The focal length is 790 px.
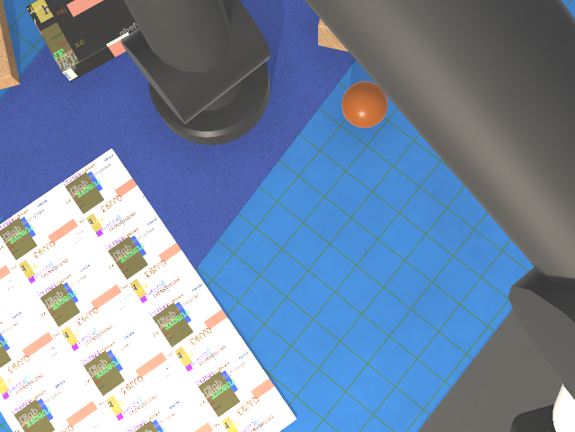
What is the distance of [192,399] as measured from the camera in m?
0.691

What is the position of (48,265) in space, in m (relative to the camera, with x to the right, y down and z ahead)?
(-0.216, 0.045, 0.716)

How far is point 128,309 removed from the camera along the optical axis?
0.706 metres

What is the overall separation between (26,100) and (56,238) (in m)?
0.135

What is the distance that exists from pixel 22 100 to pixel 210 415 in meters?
0.341

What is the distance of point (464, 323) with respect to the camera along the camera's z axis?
0.695m

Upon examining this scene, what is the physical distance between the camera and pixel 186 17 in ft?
1.699

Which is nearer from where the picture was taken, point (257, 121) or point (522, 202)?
point (522, 202)

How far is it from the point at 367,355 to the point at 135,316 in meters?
0.209

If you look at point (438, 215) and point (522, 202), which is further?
point (438, 215)

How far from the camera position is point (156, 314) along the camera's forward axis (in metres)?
0.705

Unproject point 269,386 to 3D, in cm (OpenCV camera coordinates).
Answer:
(-1.6, 14.9, 69.0)

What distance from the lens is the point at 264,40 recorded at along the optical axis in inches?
24.36

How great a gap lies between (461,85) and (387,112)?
1.612 ft

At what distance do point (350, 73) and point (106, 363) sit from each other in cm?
34.5

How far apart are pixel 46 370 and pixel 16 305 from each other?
0.064m

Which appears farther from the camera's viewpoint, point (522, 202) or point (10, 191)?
point (10, 191)

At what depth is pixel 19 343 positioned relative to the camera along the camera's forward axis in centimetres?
70.5

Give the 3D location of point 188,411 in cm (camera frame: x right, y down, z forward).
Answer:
(-8.7, 17.0, 68.9)

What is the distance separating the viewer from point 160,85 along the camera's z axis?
599 mm

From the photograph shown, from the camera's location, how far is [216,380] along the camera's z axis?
0.693m
